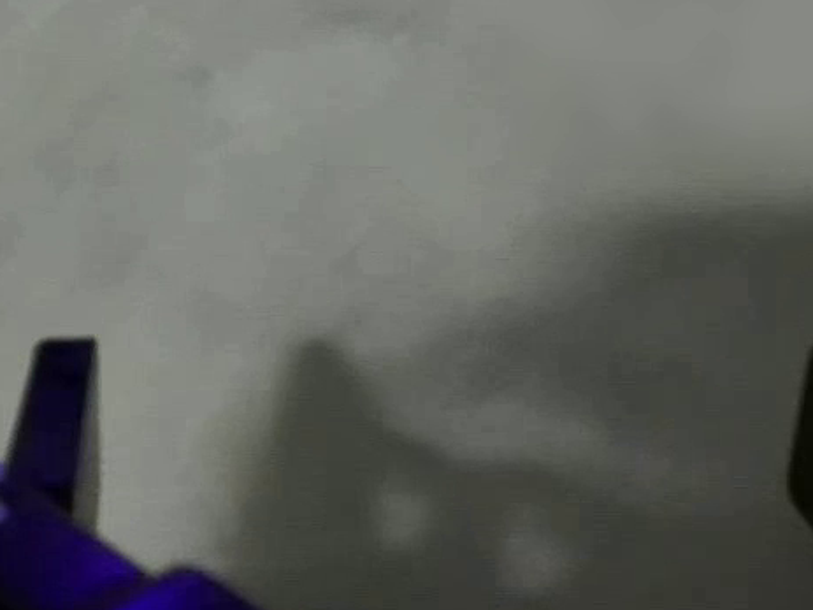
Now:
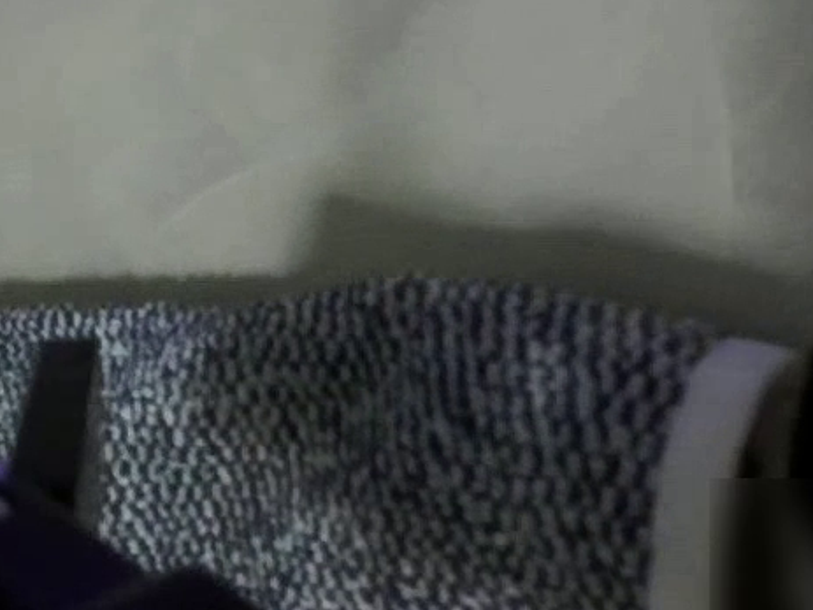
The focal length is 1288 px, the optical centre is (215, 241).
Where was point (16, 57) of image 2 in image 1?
[4, 364]
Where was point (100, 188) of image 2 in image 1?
hidden
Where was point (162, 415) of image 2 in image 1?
out of view
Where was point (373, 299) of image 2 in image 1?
out of view
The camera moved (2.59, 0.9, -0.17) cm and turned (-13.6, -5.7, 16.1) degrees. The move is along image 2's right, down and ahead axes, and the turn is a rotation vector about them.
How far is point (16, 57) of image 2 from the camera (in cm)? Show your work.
In image 1: (4, 364)
Lens distortion: small
Without the rotation = (4, 364) rotated by (13.6, 5.7, -16.1) degrees = (132, 96)
Disparity in x = 132 − 16 = 116 px
Pixels from centre = 132 − 215 = -83 px
Depth = (focal length × move right − pixels from centre × move ahead) ÷ disparity = (1288 × 2.59 − (-83) × (-0.17)) ÷ 116 = (3335.92 − 14.11) ÷ 116 = 3321.81 ÷ 116 = 28.6 cm
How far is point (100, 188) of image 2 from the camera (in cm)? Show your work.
In image 1: hidden, so can't triangulate
Depth by eye ≈ 26.4 cm
